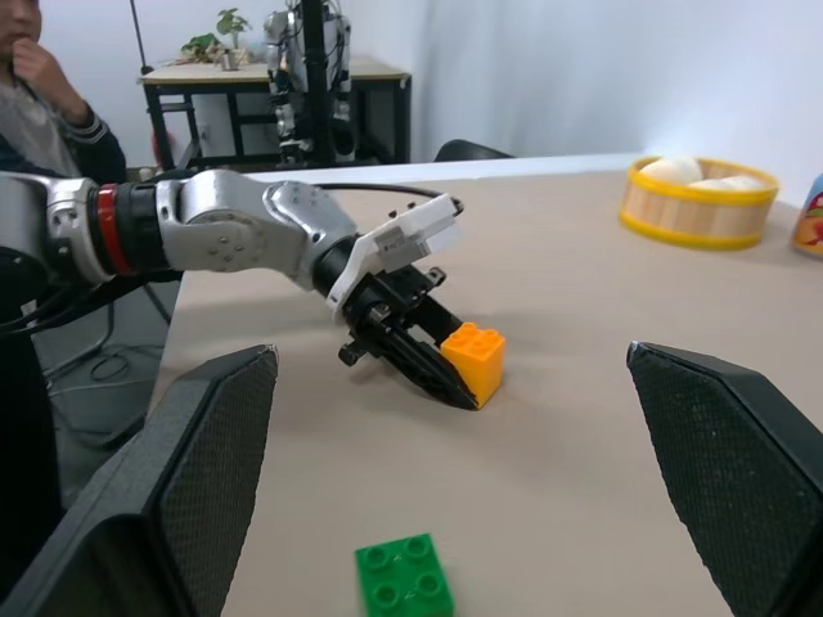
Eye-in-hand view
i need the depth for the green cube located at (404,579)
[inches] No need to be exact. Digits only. 7
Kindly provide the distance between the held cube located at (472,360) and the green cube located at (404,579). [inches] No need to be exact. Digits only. 6
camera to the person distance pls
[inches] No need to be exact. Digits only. 41
